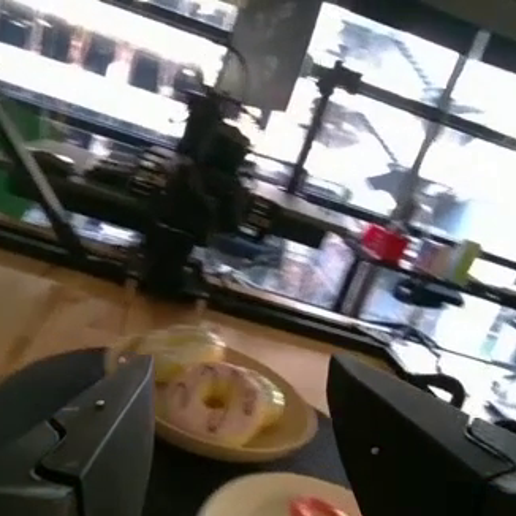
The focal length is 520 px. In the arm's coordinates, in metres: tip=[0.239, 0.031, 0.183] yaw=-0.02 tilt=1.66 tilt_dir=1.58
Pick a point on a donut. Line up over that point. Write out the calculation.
Donut: pixel (216, 398)
Spot straight below the gripper: below the image
Gap right in the image: about 0.047 m
Gap up in the image: about 0.298 m
Image right, in the arm's axes = (cos(yaw), sin(yaw)) = (cos(-0.02), sin(-0.02)) = (1.000, -0.020)
Image up, in the arm's axes = (-sin(yaw), cos(yaw)) = (0.020, 1.000)
Move = gap right * image right + gap up * image up = 0.047 * (1.000, -0.020) + 0.298 * (0.020, 1.000) = (0.053, 0.297) m
Goal = tip + move = (0.239, 0.031) + (0.053, 0.297) = (0.292, 0.328) m
Distance to move = sqrt(0.053^2 + 0.297^2) = 0.302 m
Lined up before moving (within 0.02 m)? 0.302 >= 0.02, so no
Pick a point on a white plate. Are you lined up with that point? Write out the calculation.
White plate: pixel (244, 513)
Spot straight below the gripper: below the image
Gap right in the image: about 0.075 m
Gap up in the image: about 0.201 m
Image right, in the arm's axes = (cos(yaw), sin(yaw)) = (cos(-0.02), sin(-0.02)) = (1.000, -0.020)
Image up, in the arm's axes = (-sin(yaw), cos(yaw)) = (0.020, 1.000)
Move = gap right * image right + gap up * image up = 0.075 * (1.000, -0.020) + 0.201 * (0.020, 1.000) = (0.079, 0.200) m
Goal = tip + move = (0.239, 0.031) + (0.079, 0.200) = (0.318, 0.231) m
Distance to move = sqrt(0.079^2 + 0.200^2) = 0.215 m
Lined up (within 0.02 m)? 0.215 >= 0.02, so no
